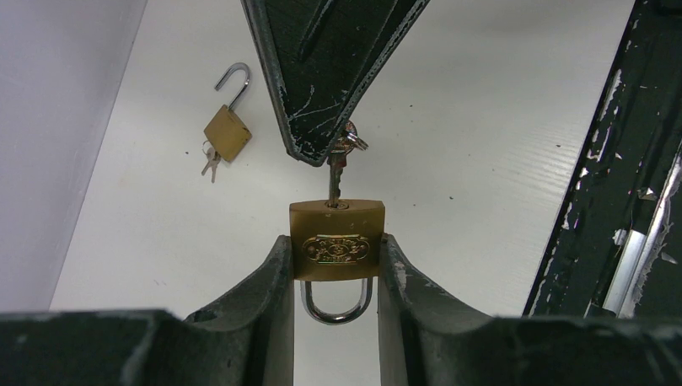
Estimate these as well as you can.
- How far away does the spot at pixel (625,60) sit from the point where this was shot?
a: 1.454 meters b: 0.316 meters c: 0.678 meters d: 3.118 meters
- b: 0.316 meters
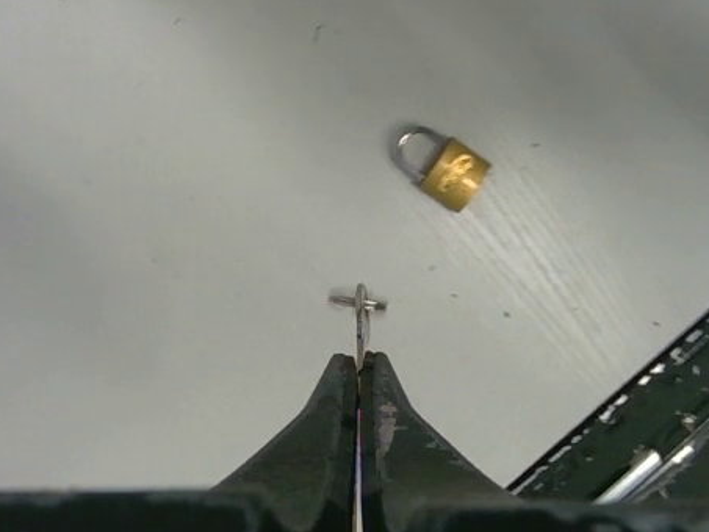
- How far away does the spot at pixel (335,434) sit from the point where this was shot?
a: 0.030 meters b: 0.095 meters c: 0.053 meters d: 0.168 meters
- b: 0.095 meters
